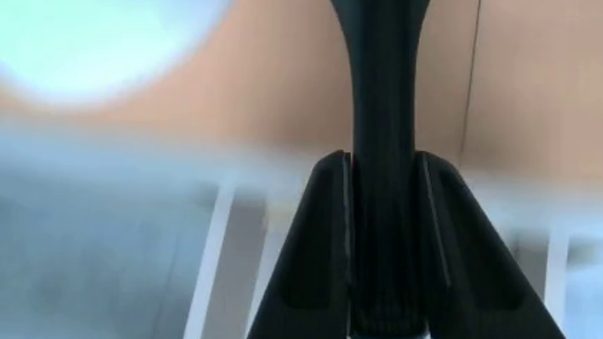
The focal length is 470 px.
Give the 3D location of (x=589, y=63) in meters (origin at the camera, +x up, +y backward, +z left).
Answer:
(0.046, -0.191, -0.124)

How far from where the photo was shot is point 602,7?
196 mm

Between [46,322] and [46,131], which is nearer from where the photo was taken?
[46,131]

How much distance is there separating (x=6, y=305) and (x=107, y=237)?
10.57 inches

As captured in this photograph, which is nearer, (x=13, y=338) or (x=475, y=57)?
(x=475, y=57)

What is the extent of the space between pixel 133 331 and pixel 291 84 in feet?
3.026

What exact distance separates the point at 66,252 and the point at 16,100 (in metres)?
0.934

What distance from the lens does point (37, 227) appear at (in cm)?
110.4

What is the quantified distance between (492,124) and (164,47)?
0.492 feet

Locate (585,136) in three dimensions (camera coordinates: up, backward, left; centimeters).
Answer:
(1.4, -18.3, -11.7)

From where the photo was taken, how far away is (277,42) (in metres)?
0.222

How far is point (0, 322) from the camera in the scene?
107.2cm

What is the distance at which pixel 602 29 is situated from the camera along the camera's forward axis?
19.4 cm

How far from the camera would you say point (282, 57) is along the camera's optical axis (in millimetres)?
219

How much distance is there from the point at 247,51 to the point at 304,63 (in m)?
0.028

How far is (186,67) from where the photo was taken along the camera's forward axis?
0.741 ft

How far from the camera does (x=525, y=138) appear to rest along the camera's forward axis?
18.8cm

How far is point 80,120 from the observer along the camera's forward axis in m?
0.230

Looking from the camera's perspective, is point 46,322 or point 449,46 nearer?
point 449,46

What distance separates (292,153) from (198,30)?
0.074 meters

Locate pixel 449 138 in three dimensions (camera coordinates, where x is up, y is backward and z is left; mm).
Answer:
(13, -194, -63)
